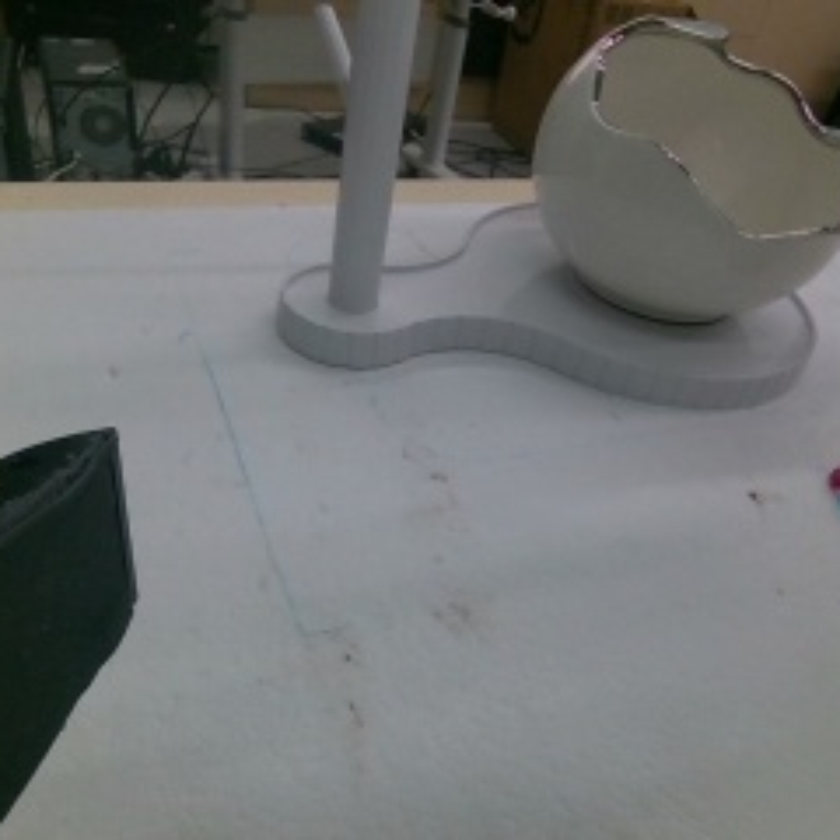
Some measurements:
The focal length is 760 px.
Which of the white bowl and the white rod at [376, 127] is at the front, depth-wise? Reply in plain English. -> I'd say the white rod.
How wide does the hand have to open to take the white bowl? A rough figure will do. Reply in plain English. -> Maybe 12 cm.
